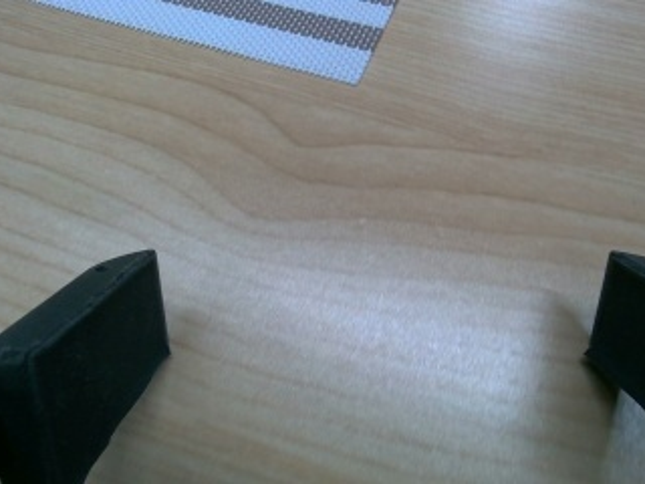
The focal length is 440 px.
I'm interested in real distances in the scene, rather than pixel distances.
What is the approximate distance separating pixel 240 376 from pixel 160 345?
1.8 cm

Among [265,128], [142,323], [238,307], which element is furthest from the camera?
[265,128]

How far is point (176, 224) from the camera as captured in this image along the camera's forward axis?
0.11 m

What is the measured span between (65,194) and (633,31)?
0.18 m

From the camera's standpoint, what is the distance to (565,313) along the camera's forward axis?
99 mm

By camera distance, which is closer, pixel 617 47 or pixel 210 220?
pixel 210 220

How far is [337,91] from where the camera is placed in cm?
12.9

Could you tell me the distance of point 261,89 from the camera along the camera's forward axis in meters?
0.13

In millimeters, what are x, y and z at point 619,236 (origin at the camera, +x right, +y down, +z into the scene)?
(74, -1, 106)

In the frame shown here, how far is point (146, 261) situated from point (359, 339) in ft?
0.16

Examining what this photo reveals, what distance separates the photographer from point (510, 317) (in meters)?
0.10

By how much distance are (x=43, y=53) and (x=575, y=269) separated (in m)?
0.17

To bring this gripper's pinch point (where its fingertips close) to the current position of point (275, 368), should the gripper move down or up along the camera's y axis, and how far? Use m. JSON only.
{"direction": "down", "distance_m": 0.021}

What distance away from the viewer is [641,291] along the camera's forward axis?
0.07 meters

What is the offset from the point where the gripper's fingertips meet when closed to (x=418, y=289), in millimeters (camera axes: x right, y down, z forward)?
(10, 5, -10)

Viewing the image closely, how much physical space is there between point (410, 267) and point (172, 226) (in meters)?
0.06

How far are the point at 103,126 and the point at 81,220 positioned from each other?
31mm

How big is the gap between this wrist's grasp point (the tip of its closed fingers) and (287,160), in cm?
3.7

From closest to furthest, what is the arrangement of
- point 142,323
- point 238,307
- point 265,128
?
point 142,323 → point 238,307 → point 265,128

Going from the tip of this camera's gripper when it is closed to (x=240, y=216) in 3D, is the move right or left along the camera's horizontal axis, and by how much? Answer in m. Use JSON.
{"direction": "left", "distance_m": 0.033}

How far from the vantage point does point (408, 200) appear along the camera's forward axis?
113 millimetres

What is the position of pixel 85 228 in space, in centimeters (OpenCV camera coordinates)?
(-6.0, -0.3, 11.2)

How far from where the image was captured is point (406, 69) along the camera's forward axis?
0.13 meters

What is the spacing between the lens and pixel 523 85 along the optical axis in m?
0.13

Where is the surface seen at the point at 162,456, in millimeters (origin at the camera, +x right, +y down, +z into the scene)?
(-32, 43, 89)

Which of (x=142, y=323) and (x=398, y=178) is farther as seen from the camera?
(x=398, y=178)

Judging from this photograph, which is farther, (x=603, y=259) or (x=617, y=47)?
(x=617, y=47)
